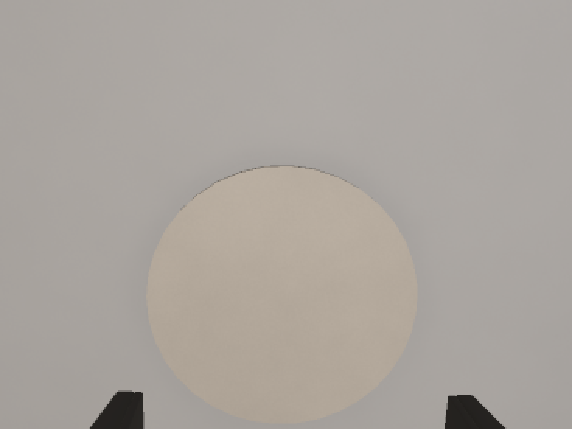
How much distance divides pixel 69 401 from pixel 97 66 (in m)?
0.122

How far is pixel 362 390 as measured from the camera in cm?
20.8

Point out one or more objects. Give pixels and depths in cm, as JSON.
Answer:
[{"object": "coaster", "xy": [282, 294], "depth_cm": 20.1}]

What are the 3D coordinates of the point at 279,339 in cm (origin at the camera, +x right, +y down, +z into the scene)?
(-0.3, 4.5, 20.4)

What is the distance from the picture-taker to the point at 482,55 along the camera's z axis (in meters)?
0.194

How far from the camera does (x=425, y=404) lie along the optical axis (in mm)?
214

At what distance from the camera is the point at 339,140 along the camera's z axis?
197 mm

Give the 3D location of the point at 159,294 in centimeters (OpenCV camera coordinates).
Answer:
(-4.5, 2.8, 19.9)

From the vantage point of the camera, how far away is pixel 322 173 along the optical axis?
0.194 meters

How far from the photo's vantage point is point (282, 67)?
192 mm

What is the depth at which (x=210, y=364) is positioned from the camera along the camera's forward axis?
0.671 ft

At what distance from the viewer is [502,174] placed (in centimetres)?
20.0
